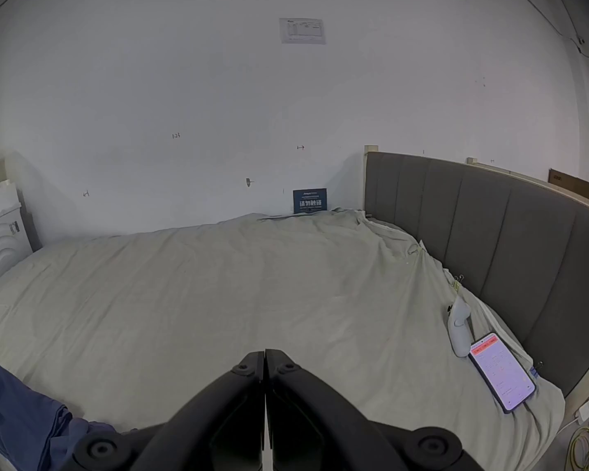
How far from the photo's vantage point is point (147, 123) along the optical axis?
3.099 ft

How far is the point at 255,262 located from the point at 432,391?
559 millimetres

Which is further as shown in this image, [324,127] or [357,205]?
[357,205]

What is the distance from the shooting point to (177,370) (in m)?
0.33

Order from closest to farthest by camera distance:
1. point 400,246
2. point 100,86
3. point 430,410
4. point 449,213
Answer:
point 430,410 < point 449,213 < point 400,246 < point 100,86

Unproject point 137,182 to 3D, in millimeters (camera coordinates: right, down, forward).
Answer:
(-825, -298, 1038)

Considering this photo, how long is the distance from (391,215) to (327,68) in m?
0.80

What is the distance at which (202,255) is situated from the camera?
749 mm

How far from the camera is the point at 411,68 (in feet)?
3.37

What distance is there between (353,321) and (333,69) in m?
1.16

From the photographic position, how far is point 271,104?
1.03 meters

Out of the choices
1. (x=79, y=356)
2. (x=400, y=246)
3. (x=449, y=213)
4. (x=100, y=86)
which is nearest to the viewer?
(x=79, y=356)

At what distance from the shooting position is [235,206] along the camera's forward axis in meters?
1.18

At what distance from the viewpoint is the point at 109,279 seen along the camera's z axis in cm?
59.3

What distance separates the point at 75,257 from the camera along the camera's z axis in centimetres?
74.9

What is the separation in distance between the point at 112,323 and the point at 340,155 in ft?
3.89

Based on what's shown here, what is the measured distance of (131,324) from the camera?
16.53 inches

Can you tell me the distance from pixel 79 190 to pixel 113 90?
0.62 meters

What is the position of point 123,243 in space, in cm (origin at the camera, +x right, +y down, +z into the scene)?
(-80.4, 2.6, 90.2)

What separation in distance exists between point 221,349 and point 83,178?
1.35 m

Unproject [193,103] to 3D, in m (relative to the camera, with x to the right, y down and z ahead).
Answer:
(-0.472, -0.656, 0.959)

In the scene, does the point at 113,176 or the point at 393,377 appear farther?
the point at 113,176

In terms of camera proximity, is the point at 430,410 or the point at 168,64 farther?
the point at 168,64
